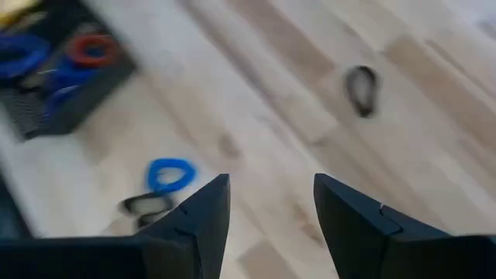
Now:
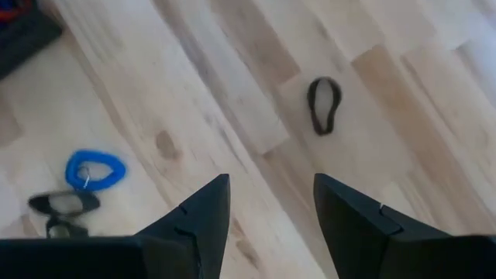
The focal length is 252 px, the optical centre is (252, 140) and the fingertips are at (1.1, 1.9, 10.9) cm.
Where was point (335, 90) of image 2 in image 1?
[371, 76]
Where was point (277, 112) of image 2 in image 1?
[322, 103]
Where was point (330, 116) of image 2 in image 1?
[369, 99]
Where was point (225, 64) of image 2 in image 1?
[269, 71]
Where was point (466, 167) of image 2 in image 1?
out of view
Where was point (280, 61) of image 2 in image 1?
[317, 60]
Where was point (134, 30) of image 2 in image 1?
[192, 57]
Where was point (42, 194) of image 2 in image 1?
[128, 199]
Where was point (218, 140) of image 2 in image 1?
[271, 136]
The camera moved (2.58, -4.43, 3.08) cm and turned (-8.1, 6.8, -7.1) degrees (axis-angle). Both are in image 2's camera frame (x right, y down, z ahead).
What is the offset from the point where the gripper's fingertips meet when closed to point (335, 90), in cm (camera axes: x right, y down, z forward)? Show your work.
Same point in image 1: (371, 76)
Lens distortion: small
Without the rotation = (371, 76) rotated by (8.1, -6.8, 7.1) degrees = (349, 54)
Shift in y = 54 - 90 = -36 px
Pixels from centre = 54 - 140 = -86 px
Depth = (focal length * move down - pixels from centre * move ahead) / shift = (252 * (-4.43) - (-86) * 3.08) / (-36) = (-1116.36 - (-264.88)) / (-36) = -851.48 / (-36) = 23.7 cm
Right of the camera = (x - centre x) * depth / focal length = (335 - 252) * 23.7 / 252 = 7.8 cm
Down from the camera = (y - centre y) * depth / focal length = (90 - 140) * 23.7 / 252 = -4.7 cm
Offset = (right, down, depth) - fingertips = (7.8, -4.7, 23.7) - (1.1, 1.9, 10.9) = (6.7, -6.6, 12.8) cm
If I closed now, would that point be between the fingertips? no
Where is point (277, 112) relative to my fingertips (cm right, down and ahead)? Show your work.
Same point in image 1: (322, 103)
Lens distortion: small
Without the rotation = (322, 103) rotated by (8.1, -6.8, 7.1) degrees = (298, 74)
Shift in y = 74 - 112 = -38 px
Pixels from centre = 74 - 140 = -66 px
Depth = (focal length * move down - pixels from centre * move ahead) / shift = (252 * (-4.43) - (-66) * 3.08) / (-38) = (-1116.36 - (-203.28)) / (-38) = -913.08 / (-38) = 24.0 cm
Right of the camera = (x - centre x) * depth / focal length = (277 - 252) * 24.0 / 252 = 2.4 cm
Down from the camera = (y - centre y) * depth / focal length = (112 - 140) * 24.0 / 252 = -2.7 cm
Offset = (right, down, depth) - fingertips = (2.4, -2.7, 24.0) - (1.1, 1.9, 10.9) = (1.3, -4.6, 13.1) cm
If I closed now, would that point be between the fingertips? no
